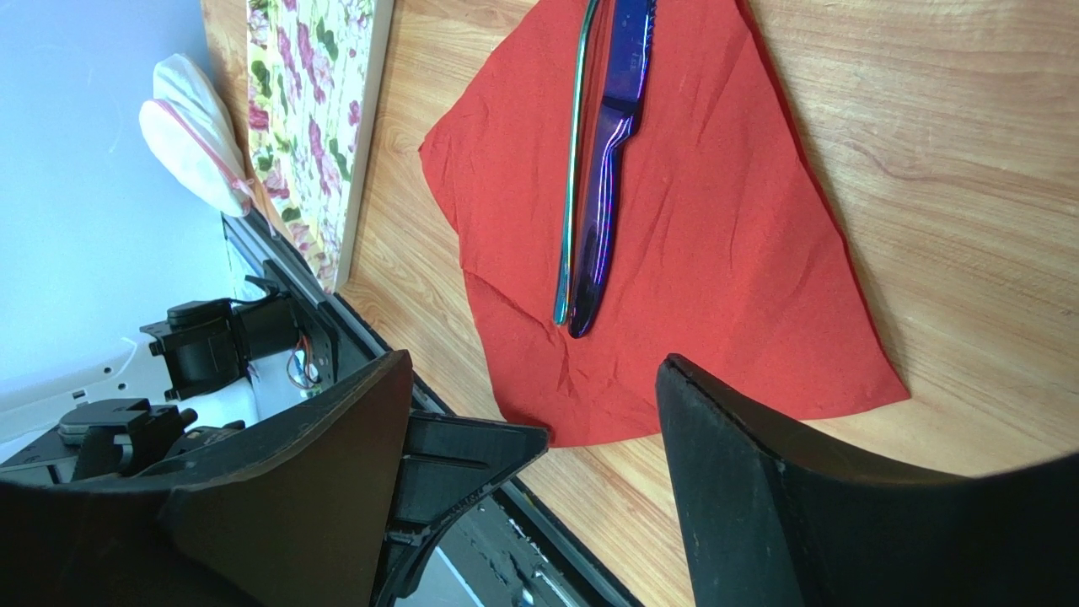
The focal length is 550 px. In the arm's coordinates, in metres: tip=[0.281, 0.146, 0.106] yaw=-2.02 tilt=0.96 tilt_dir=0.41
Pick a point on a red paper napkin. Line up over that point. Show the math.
Red paper napkin: at (732, 287)
Going straight down, the gripper lands at: (711, 293)
Offset right in the image ≈ 0.008 m
Offset up in the image ≈ 0.004 m
Image right, in the arm's axes = (cos(yaw), sin(yaw)) = (cos(-2.02), sin(-2.02)) = (-0.434, -0.901)
Image up, in the arm's axes = (-sin(yaw), cos(yaw)) = (0.901, -0.434)
Move = offset right · image right + offset up · image up = 0.008 · (-0.434, -0.901) + 0.004 · (0.901, -0.434) = (0.000, -0.009) m
Goal = tip + move = (0.281, 0.146) + (0.000, -0.009) = (0.281, 0.137) m
Distance to move = √(0.000² + (-0.009)²) = 0.009 m
Lined up already (within 0.02 m)? 0.009 < 0.02, so yes
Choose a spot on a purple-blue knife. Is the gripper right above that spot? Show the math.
Purple-blue knife: at (620, 129)
Going straight down, the gripper lands at: (711, 293)
Offset right in the image ≈ -0.044 m
Offset up in the image ≈ 0.060 m
Image right, in the arm's axes = (cos(yaw), sin(yaw)) = (cos(-2.02), sin(-2.02)) = (-0.434, -0.901)
Image up, in the arm's axes = (-sin(yaw), cos(yaw)) = (0.901, -0.434)
Move = offset right · image right + offset up · image up = -0.044 · (-0.434, -0.901) + 0.060 · (0.901, -0.434) = (0.073, 0.014) m
Goal = tip + move = (0.281, 0.146) + (0.073, 0.014) = (0.354, 0.160) m
Distance to move = √(0.073² + 0.014²) = 0.074 m
Lined up (within 0.02 m)? 0.074 ≥ 0.02, so no
